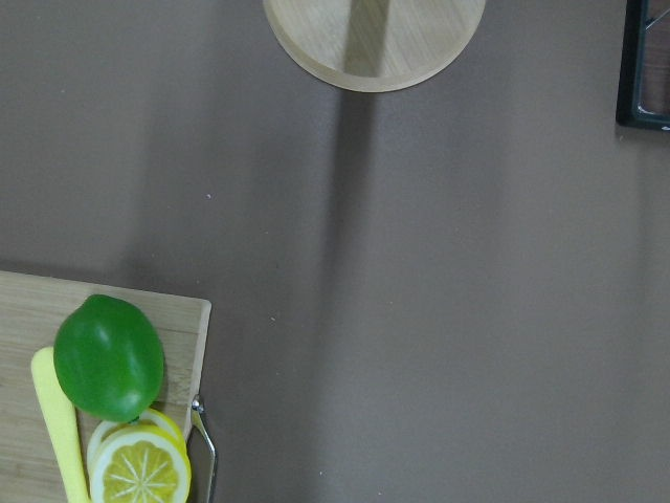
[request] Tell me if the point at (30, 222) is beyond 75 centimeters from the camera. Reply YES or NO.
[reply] NO
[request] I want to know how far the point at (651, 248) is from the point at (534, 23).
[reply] 16.9 centimeters
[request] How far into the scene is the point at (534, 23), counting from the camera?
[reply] 32.7 centimeters
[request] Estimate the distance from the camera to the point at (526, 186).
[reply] 32.0 centimeters
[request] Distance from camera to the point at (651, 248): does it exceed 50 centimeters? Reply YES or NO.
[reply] NO
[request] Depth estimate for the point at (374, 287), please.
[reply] 31.9 centimeters
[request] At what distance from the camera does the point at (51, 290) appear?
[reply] 30.5 centimeters
